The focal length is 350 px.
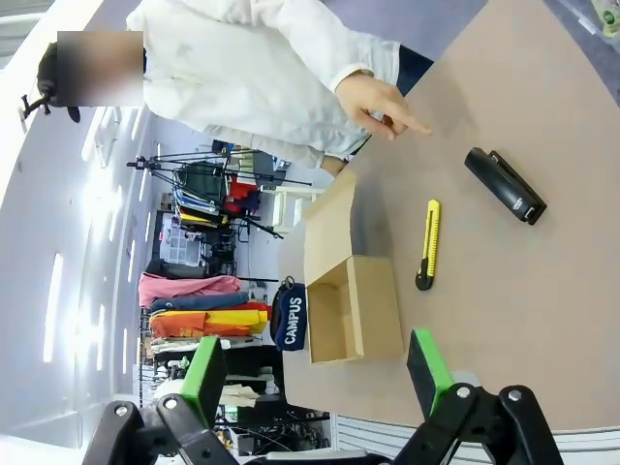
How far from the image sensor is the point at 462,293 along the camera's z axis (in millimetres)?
476

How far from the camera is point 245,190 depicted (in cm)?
488.2

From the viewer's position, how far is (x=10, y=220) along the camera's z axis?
195.9cm

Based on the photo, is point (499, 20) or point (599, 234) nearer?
point (599, 234)

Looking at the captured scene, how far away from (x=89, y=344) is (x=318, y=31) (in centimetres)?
511.6

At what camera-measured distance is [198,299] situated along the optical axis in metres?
2.107

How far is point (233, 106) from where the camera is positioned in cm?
75.1

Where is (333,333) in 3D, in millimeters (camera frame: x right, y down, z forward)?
(55, 220, 809)

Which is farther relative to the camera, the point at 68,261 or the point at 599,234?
the point at 68,261

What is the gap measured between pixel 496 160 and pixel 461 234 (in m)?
0.125

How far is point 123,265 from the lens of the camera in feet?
20.791

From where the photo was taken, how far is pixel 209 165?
14.965 feet

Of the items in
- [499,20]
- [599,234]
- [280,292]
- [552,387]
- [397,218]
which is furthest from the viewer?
[280,292]

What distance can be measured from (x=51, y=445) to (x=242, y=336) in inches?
97.67

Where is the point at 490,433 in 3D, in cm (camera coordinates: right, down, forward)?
(5.6, 6.0, 8.7)

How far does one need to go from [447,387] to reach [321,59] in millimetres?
532

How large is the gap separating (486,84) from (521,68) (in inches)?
2.74

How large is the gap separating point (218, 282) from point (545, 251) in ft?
7.109

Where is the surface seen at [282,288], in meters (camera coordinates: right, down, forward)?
(-0.082, 0.138, 1.016)

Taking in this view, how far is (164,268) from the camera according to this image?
2255 millimetres

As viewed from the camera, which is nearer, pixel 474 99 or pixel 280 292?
pixel 474 99

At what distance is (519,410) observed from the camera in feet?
0.275

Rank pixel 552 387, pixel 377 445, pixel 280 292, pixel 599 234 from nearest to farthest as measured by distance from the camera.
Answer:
pixel 599 234, pixel 552 387, pixel 377 445, pixel 280 292
